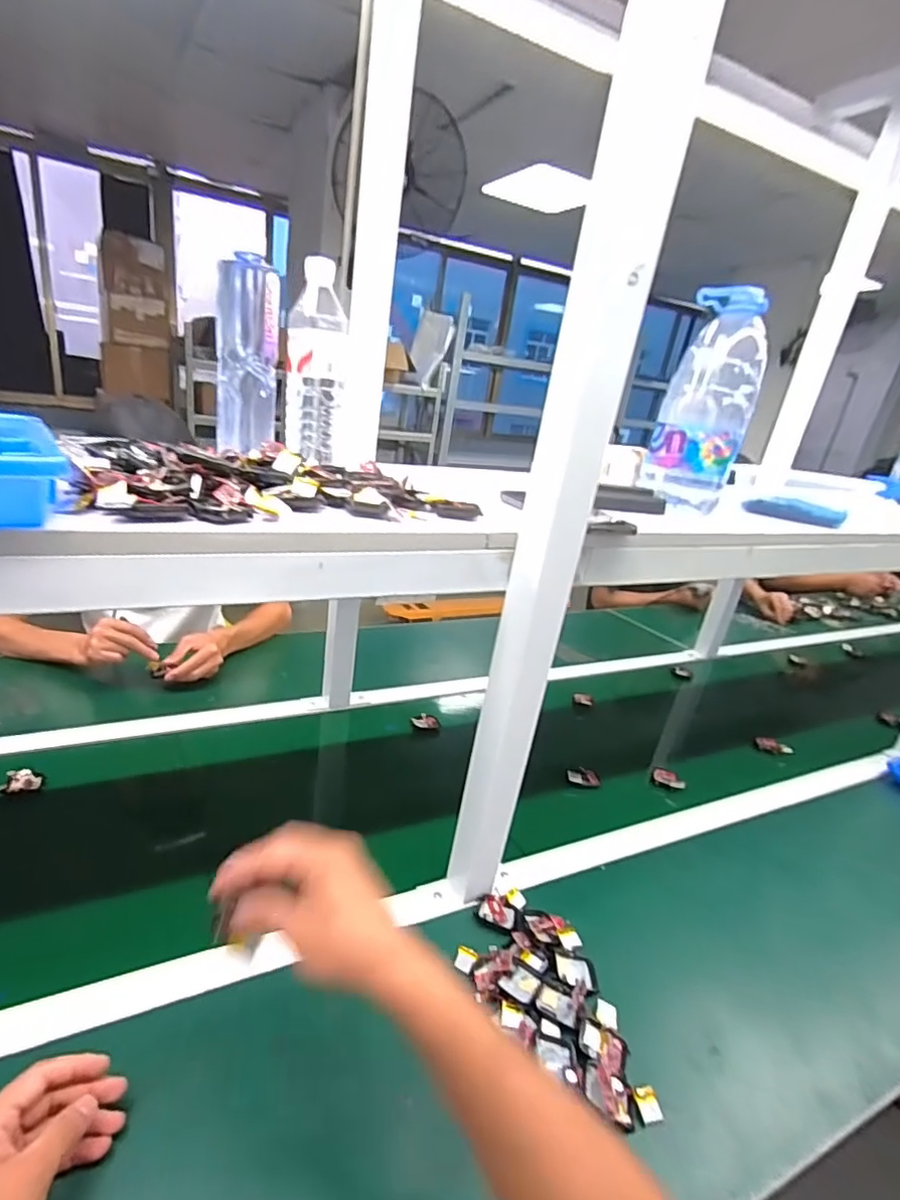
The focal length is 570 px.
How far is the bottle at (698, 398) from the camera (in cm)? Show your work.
Endpoints: (747, 285), (676, 505)
Real span ≈ 27.5 cm
Apparent span = √((747 - 676)² + (505 - 285)²) = 231 px
Distance = focal length × real span / apparent span = 570 × 27.5 / 231 = 67.9 cm
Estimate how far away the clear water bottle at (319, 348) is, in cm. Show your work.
Endpoints: (323, 256), (308, 464)
Real span ≈ 24.6 cm
Apparent span = √((323 - 308)² + (464 - 256)²) = 209 px
Distance = focal length × real span / apparent span = 570 × 24.6 / 209 = 67.1 cm
